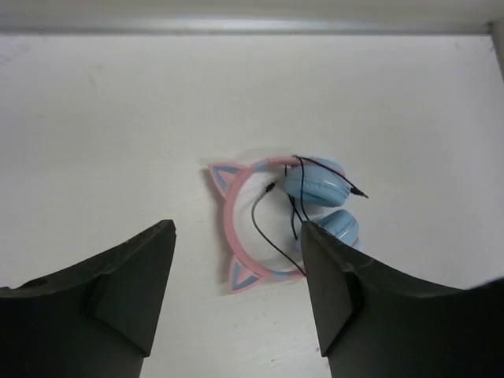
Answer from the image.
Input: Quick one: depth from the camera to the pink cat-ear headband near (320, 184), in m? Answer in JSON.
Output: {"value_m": 0.405}
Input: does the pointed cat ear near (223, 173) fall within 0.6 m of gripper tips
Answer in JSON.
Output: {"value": true}
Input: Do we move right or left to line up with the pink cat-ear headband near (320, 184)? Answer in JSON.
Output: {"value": "right"}
